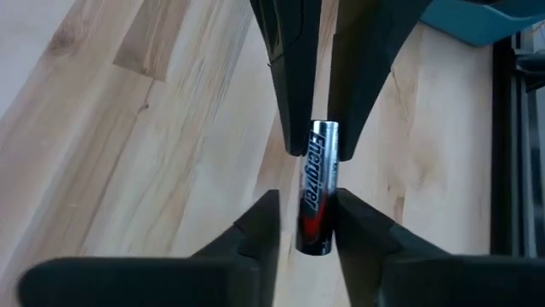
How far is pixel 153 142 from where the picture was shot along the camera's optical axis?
0.201 m

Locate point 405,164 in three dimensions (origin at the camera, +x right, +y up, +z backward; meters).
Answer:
(0.118, -0.008, -0.251)

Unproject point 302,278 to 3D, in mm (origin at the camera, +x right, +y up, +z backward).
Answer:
(19, -92, -204)

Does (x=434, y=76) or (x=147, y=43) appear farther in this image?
(x=434, y=76)

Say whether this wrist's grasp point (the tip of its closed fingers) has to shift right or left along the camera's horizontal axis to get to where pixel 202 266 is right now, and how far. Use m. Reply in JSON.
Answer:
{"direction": "left", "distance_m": 0.020}

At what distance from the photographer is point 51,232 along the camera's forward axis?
0.566 ft

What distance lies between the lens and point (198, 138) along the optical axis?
0.690 feet

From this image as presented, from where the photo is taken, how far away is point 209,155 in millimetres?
209

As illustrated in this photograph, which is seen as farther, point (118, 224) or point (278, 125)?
point (278, 125)

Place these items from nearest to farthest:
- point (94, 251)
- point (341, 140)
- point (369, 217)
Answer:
point (369, 217), point (341, 140), point (94, 251)

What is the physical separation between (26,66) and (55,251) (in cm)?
13.0

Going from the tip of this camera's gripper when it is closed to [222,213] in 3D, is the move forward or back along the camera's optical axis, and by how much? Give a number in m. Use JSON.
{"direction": "forward", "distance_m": 0.092}

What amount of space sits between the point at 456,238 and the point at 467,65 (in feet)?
0.622

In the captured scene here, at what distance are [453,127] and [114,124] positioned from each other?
1.003 feet

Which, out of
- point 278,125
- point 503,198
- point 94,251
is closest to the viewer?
point 94,251

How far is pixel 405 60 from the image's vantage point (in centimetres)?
28.1

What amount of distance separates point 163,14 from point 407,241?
0.248m

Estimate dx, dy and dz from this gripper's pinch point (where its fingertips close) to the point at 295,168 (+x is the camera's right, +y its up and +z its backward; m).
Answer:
(0.005, 0.008, -0.115)

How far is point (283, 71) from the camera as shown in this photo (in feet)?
0.289

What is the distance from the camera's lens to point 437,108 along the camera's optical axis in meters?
0.276

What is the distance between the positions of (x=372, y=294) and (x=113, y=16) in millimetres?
258

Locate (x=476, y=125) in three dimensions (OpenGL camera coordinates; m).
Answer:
(0.208, 0.031, -0.283)

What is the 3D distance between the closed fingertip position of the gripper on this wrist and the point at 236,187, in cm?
10.7

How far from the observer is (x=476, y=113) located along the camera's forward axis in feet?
0.943

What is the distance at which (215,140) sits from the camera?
0.213 metres

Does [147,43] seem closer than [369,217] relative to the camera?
No

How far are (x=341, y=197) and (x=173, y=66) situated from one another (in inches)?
7.25
